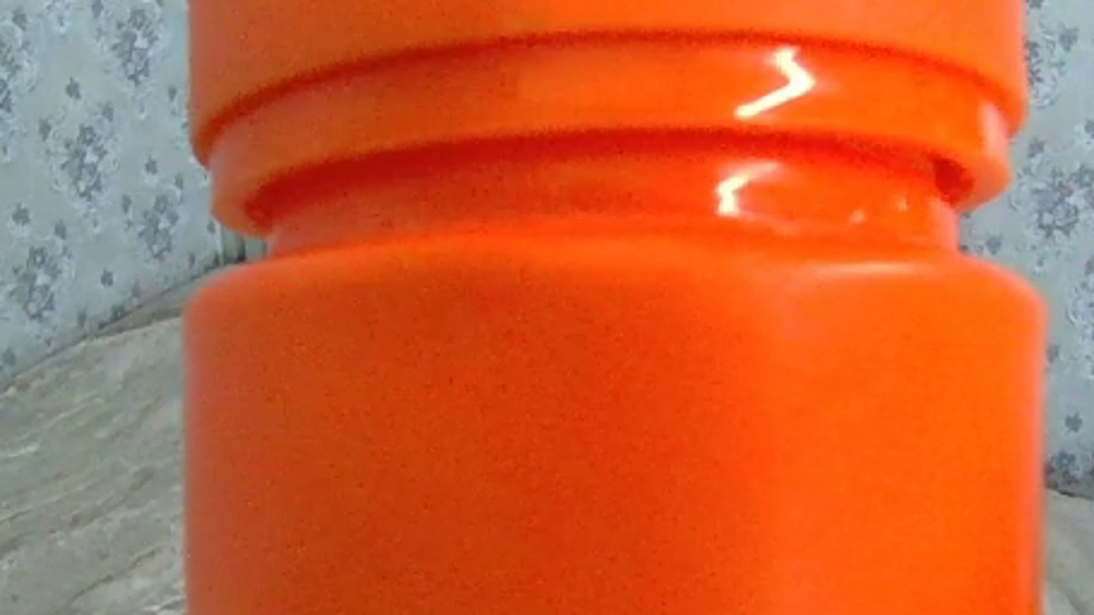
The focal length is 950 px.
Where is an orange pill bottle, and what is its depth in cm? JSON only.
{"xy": [607, 570], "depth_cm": 4.6}
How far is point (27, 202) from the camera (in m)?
0.58
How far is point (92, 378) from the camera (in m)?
0.58
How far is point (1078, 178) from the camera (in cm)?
58.2
